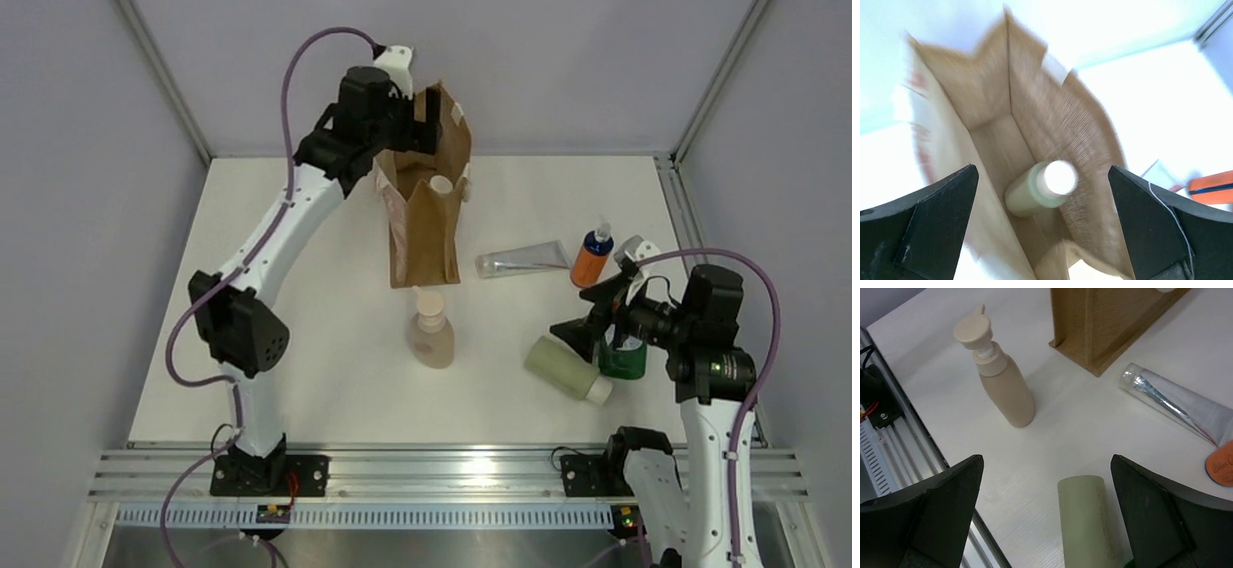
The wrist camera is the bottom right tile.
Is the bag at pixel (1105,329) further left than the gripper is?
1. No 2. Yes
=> 1.
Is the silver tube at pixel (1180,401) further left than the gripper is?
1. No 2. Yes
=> 1.
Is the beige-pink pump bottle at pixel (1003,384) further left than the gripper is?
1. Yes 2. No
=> 1.
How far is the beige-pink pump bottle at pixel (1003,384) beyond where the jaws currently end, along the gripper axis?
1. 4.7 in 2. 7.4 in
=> 2.
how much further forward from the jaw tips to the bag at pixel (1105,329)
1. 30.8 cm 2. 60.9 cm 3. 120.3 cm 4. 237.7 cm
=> 1.
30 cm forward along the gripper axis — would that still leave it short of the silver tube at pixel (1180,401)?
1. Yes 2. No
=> 2.
